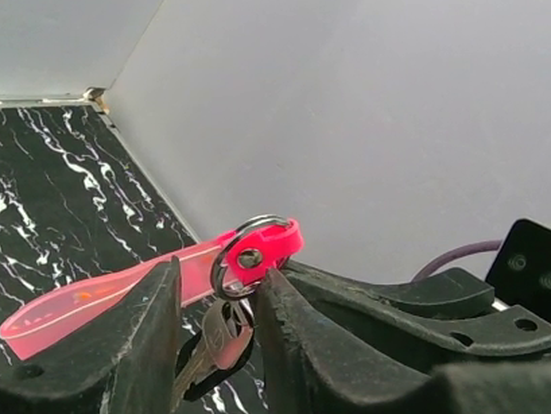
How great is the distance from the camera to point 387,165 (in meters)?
0.635

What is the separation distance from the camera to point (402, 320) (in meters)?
0.182

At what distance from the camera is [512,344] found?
196 mm

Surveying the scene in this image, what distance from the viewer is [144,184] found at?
0.742 meters

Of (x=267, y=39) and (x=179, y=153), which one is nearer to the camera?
(x=267, y=39)

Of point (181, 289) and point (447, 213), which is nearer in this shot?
point (181, 289)

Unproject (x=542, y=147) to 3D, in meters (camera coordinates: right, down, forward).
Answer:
(0.266, -0.059, 0.555)

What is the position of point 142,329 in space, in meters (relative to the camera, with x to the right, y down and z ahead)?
(-0.024, 0.022, 0.094)

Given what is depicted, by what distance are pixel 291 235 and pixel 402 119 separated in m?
0.493

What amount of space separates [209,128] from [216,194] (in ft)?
0.312

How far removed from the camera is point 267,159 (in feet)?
2.337

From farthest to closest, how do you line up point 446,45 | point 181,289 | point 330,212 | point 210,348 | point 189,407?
point 330,212 > point 446,45 > point 189,407 > point 210,348 > point 181,289

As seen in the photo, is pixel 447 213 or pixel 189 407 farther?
pixel 447 213

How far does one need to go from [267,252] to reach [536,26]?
49.7 cm

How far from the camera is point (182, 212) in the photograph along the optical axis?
77.7 centimetres

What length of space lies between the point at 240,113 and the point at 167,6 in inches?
7.88

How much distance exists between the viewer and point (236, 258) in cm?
15.6

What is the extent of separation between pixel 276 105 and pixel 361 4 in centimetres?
15.8

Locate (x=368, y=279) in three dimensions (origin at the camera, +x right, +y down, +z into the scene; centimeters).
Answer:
(11.4, 9.0, 66.8)

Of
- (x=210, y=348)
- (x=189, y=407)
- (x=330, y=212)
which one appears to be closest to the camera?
(x=210, y=348)

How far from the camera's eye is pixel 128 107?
0.828m

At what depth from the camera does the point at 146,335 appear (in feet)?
0.301

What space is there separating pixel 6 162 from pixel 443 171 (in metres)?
0.505
